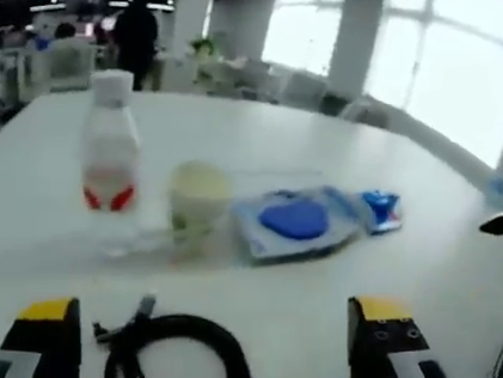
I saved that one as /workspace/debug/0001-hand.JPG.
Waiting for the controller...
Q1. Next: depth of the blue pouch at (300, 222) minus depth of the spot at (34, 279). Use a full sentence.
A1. Taking the spot at (34, 279) as the reference, the blue pouch at (300, 222) is farther away by 17.9 centimetres.

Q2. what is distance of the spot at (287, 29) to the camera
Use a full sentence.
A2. The z-distance from the camera to the spot at (287, 29) is 362.2 centimetres.

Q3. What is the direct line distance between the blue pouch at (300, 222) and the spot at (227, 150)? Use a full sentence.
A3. The 3D distance between the blue pouch at (300, 222) and the spot at (227, 150) comes to 25.3 centimetres.

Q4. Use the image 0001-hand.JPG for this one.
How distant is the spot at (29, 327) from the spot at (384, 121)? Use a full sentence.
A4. Going straight from the spot at (384, 121) to the spot at (29, 327) covers 294.3 centimetres.

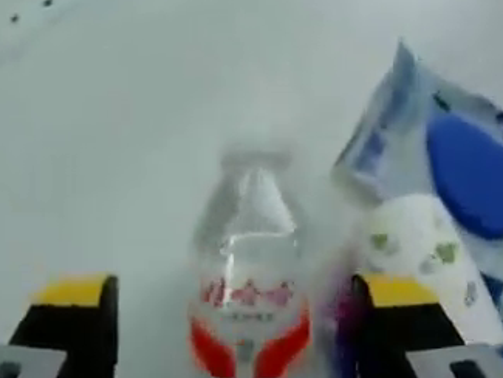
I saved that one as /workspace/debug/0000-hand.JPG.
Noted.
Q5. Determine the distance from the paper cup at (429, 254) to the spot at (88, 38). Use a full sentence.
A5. A straight line from the paper cup at (429, 254) to the spot at (88, 38) would be 24.5 centimetres long.

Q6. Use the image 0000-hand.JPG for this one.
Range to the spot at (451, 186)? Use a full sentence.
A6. The distance between the lens and the spot at (451, 186) is 17.9 centimetres.

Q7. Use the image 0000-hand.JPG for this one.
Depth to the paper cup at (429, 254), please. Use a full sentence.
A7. Relative to the camera, the paper cup at (429, 254) sits at a depth of 11.7 centimetres.

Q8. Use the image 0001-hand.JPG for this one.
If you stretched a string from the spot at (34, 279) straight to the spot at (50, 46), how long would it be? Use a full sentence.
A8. Taking depth into account, the spot at (34, 279) and the spot at (50, 46) are 230.7 centimetres apart.

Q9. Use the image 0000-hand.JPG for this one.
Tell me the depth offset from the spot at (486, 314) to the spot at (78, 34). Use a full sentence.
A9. The extra depth of the spot at (78, 34) over the spot at (486, 314) is 9.8 centimetres.

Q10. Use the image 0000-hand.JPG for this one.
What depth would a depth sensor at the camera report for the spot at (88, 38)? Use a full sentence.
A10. In camera coordinates, the spot at (88, 38) has a depth of 19.7 centimetres.

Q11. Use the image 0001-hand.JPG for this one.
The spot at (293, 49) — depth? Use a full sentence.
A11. The camera is separated from the spot at (293, 49) by 359.0 centimetres.

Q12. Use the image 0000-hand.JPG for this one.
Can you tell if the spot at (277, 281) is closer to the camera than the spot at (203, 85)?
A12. yes

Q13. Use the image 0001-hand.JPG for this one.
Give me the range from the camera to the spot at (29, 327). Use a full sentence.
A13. From where the picture was taken, the spot at (29, 327) is about 5.2 centimetres away.

